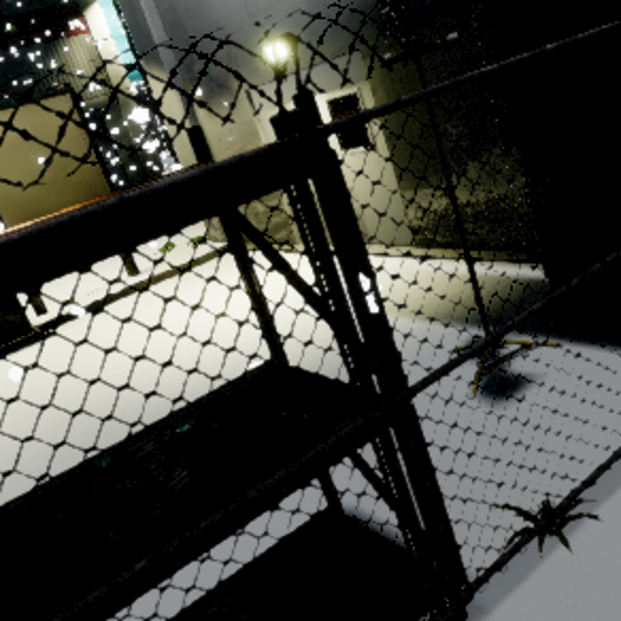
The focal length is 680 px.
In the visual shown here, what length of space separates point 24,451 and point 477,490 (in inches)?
182

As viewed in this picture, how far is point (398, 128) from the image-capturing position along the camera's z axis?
7997mm

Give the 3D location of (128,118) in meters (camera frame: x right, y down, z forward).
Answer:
(-8.68, -9.41, 34.74)

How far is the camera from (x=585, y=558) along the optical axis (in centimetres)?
293

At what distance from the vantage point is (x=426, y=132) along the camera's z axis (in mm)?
7640

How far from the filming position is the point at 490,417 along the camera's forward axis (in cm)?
432

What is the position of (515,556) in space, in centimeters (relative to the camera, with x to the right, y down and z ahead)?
(98, 116, 311)

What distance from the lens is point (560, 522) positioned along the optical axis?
3129 millimetres

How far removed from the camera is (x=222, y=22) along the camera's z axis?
403 inches

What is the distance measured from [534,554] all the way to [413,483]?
2.92 ft

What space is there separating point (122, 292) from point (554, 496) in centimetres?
979

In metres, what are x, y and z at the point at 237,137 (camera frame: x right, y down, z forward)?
(-1.13, -2.83, 11.39)

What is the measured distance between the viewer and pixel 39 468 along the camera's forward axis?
6088mm

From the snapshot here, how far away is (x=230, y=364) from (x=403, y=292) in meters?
1.99

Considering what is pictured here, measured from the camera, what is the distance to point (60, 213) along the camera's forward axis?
2.99 m

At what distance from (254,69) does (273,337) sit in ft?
24.3

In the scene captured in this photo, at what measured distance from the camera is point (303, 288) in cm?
304
